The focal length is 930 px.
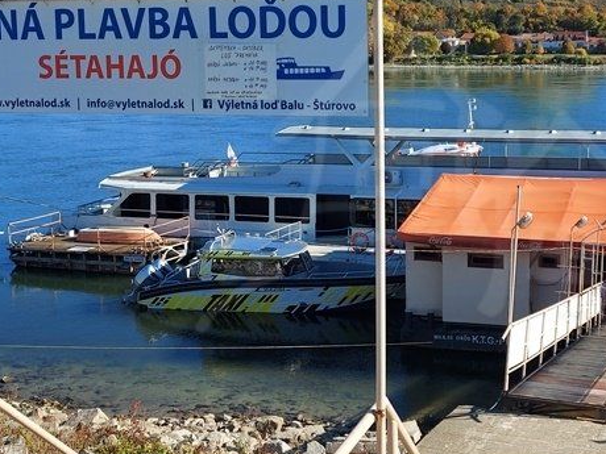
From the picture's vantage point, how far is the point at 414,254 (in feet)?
60.6

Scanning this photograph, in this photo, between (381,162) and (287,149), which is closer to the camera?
(381,162)

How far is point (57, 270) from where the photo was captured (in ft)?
89.4

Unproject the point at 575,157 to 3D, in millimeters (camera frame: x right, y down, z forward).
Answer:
(7589, -1936, 25090)

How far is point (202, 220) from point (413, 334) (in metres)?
10.0

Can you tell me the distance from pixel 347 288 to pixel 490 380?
4.66 m

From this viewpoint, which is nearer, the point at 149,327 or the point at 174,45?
the point at 174,45

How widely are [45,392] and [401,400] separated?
659 cm

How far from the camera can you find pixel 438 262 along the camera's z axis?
18377 millimetres

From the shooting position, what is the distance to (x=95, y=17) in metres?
5.96

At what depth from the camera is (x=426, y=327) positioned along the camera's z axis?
18255mm

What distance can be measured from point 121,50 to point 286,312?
1576 centimetres

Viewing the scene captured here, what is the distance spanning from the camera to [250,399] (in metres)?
17.4

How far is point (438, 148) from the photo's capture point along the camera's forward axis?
26.2 m

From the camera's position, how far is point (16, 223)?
93.6 feet

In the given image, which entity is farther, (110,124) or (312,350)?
(110,124)

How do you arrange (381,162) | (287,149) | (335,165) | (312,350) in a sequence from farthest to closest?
(287,149), (335,165), (312,350), (381,162)

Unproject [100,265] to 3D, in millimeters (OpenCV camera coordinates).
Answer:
(-5446, 1012, 26601)

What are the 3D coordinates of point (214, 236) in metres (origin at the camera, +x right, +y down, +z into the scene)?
(-2.38, 0.23, 26.14)

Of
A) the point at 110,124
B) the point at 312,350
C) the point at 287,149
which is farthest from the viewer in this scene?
the point at 110,124

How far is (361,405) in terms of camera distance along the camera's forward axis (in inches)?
651

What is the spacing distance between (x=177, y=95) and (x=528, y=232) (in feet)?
40.0

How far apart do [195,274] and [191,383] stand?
4.17 meters
